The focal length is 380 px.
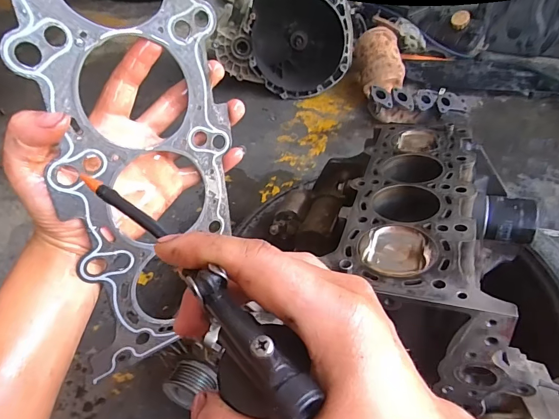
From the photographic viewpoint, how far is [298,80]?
1372 mm

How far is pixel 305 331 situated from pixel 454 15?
5.427 ft

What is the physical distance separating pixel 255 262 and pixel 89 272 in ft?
0.64

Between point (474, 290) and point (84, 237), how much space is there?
31.6 cm

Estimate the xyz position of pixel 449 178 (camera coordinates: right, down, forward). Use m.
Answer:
(0.210, -0.038, 0.470)

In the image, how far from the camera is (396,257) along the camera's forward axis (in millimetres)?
376

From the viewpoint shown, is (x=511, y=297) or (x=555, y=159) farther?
(x=555, y=159)

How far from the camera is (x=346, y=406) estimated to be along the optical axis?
0.13 metres

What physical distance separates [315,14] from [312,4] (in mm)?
31

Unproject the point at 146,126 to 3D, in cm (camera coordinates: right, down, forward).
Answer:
(-10.4, -6.5, 29.7)

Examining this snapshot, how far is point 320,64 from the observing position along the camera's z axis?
4.568 ft

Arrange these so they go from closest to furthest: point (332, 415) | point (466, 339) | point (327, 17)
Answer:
point (332, 415), point (466, 339), point (327, 17)

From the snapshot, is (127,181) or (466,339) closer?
(127,181)

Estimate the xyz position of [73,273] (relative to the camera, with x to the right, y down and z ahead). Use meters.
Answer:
(-0.151, 0.047, 0.280)

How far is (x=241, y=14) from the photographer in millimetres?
1218

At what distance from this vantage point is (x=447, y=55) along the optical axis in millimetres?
1470

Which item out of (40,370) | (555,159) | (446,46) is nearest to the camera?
(40,370)

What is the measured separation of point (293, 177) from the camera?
103.9cm

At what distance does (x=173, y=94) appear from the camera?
0.30m

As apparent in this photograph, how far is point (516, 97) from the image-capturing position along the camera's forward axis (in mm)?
1285

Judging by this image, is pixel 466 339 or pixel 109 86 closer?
pixel 109 86

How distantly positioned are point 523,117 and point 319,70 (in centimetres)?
68.7

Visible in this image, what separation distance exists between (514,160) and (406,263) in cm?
91.9
